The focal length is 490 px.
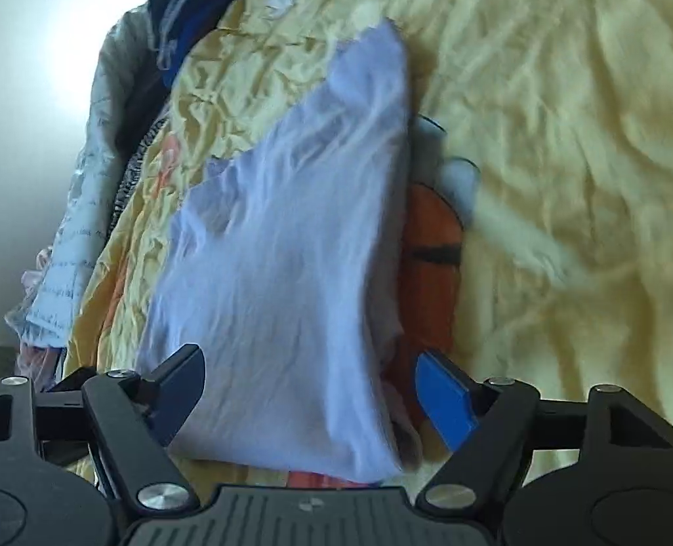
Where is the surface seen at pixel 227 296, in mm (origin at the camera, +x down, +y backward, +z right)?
(16, -328, -74)

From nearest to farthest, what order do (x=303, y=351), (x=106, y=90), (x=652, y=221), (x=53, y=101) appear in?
(x=652, y=221)
(x=303, y=351)
(x=106, y=90)
(x=53, y=101)

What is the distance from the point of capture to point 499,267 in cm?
17.7

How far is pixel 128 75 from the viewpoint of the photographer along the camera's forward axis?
999mm

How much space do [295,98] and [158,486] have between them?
0.34 m

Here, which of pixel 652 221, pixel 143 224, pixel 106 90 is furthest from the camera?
pixel 106 90

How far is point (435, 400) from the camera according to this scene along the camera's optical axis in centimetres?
12.1

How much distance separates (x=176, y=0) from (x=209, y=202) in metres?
0.42

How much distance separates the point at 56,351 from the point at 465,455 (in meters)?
1.19

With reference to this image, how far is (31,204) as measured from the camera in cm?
180.3

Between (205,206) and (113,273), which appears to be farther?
(113,273)

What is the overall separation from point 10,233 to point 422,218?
215.9 cm

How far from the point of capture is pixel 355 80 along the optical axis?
28.2cm

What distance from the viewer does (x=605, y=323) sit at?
0.451 feet

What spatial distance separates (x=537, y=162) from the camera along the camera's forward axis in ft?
0.58

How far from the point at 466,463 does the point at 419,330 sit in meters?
0.13

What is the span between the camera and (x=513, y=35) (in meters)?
0.20

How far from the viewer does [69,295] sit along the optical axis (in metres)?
0.88

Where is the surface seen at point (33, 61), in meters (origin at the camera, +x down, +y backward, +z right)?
(-0.859, -1.591, -1.246)

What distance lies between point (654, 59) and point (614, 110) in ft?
0.09

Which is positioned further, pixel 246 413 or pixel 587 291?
pixel 246 413

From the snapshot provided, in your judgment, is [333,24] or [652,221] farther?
[333,24]

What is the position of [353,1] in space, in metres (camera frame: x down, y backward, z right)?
(-0.214, -0.345, 0.016)
